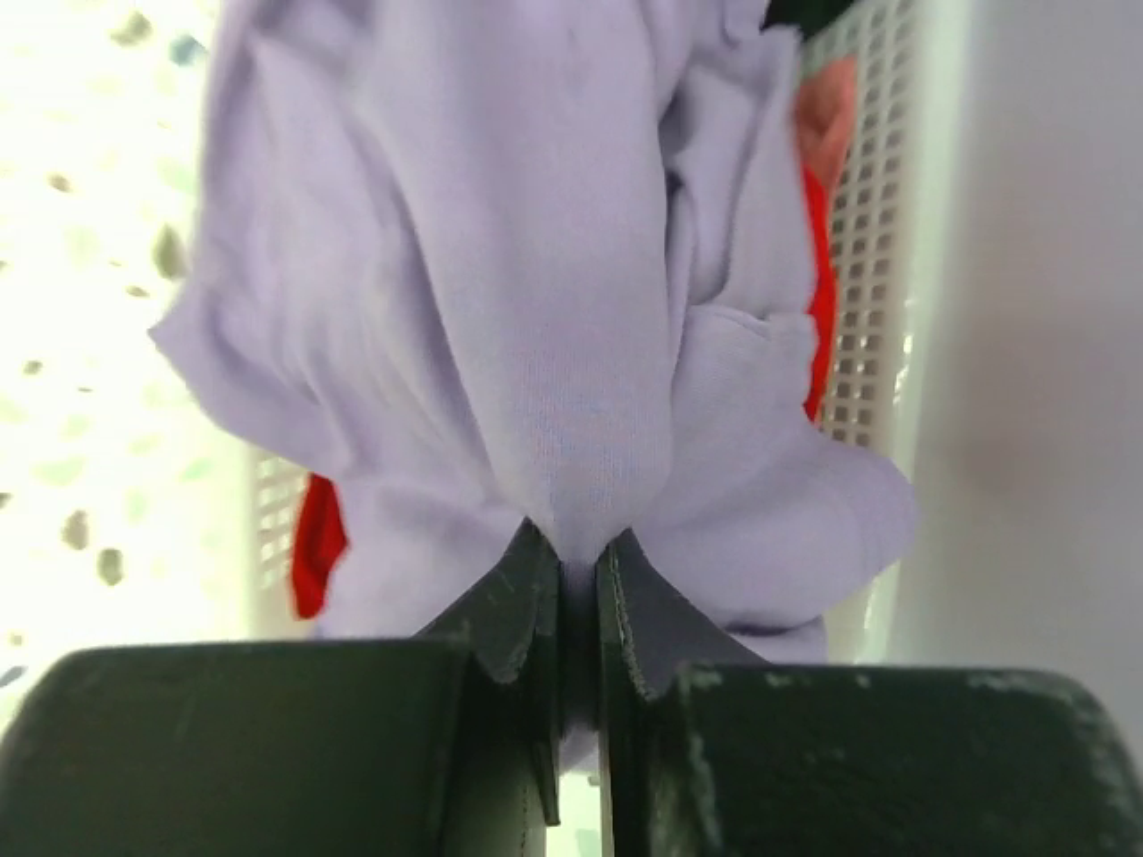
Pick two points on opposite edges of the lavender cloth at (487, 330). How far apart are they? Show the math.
Actual size ≈ 17.4 cm
Edge pixels: (154, 330), (811, 330)
Size in the image = 811 - 154 = 657 px
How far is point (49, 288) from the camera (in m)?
0.318
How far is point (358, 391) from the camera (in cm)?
19.6
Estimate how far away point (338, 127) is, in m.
0.178
